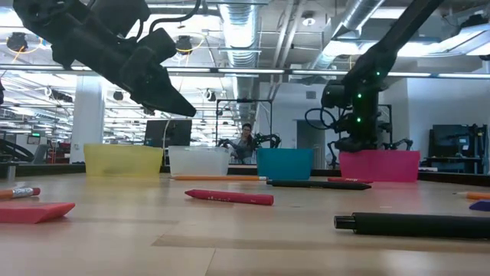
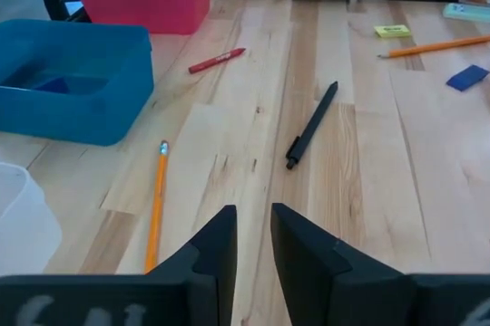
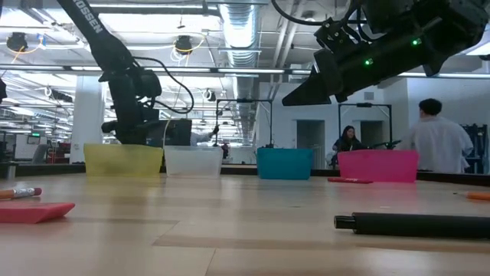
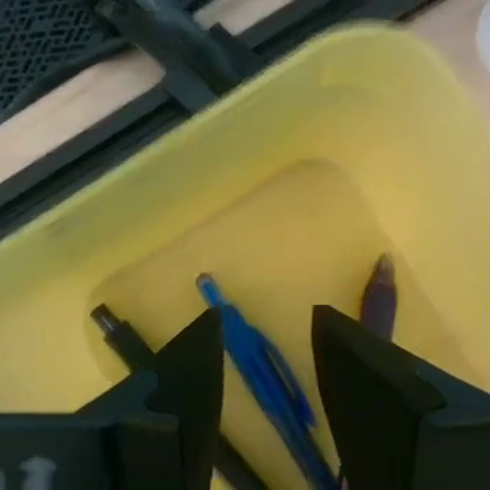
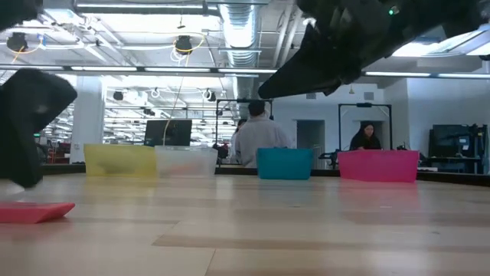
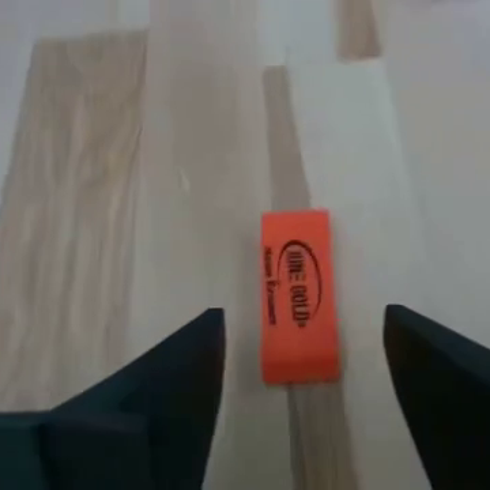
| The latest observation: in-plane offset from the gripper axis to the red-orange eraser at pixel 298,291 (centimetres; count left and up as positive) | 0.0, 0.3 |
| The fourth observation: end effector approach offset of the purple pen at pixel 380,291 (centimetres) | 3.2 |
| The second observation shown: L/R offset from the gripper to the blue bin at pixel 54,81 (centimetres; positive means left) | 20.8 |
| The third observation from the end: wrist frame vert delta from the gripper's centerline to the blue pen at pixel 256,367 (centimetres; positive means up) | -2.9 |
